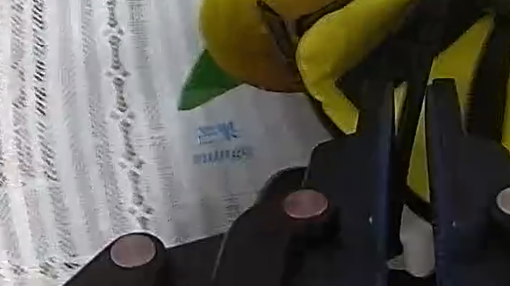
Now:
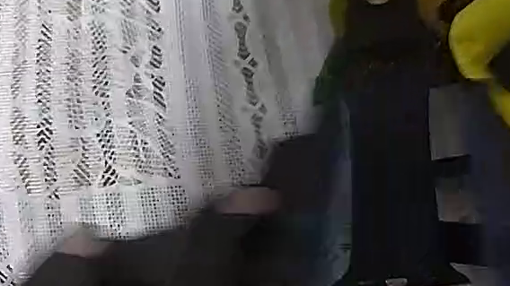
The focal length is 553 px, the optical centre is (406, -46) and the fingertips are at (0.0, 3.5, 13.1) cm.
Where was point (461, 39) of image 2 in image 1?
[307, 58]
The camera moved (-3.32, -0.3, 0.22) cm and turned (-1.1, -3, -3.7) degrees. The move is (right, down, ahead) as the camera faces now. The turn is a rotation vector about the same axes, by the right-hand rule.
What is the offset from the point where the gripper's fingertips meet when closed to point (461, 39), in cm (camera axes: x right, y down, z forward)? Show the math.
Same point in image 1: (307, 58)
Lens distortion: small
Corrected for the turn = (307, 58) rotated by (1.1, 3, 3.7) degrees = (331, 41)
Parallax in x = 331 - 461 = -130 px
Pixels from centre = 331 - 406 = -75 px
Depth = (focal length * move right - pixels from centre * move ahead) / parallax = (553 * (-3.32) - (-75) * 0.22) / (-130) = (-1835.96 - (-16.5)) / (-130) = -1819.46 / (-130) = 14.0 cm
Right of the camera = (x - centre x) * depth / focal length = (461 - 406) * 14.0 / 553 = 1.4 cm
Down from the camera = (y - centre y) * depth / focal length = (39 - (-46)) * 14.0 / 553 = 2.2 cm
Offset = (right, down, depth) - fingertips = (1.4, 2.2, 14.0) - (0.0, 3.5, 13.1) = (1.4, -1.3, 0.9) cm
If I closed now, would that point be between the fingertips? maybe
